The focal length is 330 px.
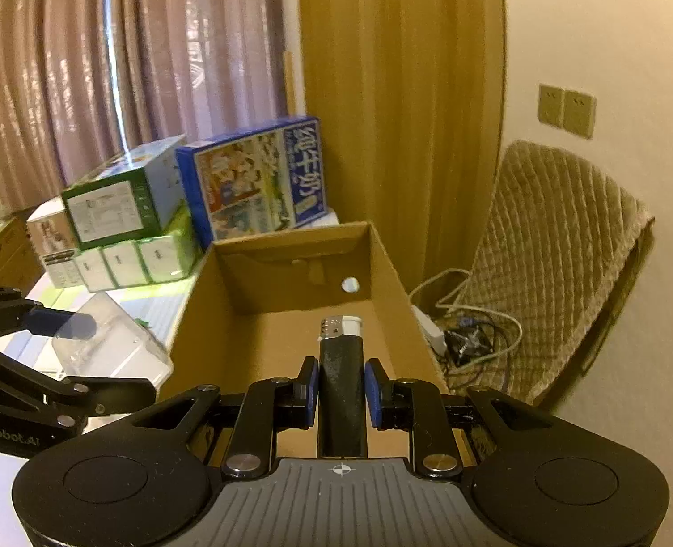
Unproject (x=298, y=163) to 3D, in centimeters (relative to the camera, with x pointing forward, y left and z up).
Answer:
(64.8, 7.7, 22.1)

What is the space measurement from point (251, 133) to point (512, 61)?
654 millimetres

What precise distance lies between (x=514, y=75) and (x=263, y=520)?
36.28 inches

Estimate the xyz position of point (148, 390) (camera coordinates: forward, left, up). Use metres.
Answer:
(0.143, 0.095, -0.058)

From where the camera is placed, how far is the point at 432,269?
0.97 meters

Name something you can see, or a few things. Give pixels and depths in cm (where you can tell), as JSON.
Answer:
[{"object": "black lighter", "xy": [342, 379], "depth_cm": 12.5}, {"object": "open cardboard box", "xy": [389, 281]}, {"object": "quilted chair", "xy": [561, 262], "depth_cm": 54.5}]

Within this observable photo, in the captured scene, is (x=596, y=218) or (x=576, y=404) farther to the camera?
(x=576, y=404)

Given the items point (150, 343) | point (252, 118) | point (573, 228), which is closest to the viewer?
point (150, 343)

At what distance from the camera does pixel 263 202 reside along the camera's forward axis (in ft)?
2.05

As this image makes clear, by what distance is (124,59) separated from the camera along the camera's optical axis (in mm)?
1058

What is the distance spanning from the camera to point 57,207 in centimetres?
51.1

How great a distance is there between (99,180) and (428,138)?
71.7 cm

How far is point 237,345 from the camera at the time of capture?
1.430 feet

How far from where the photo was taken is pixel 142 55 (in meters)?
1.09

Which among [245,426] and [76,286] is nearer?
[245,426]

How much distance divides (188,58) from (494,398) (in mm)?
1608

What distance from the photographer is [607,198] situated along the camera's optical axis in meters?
0.41

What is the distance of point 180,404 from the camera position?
7.8 cm
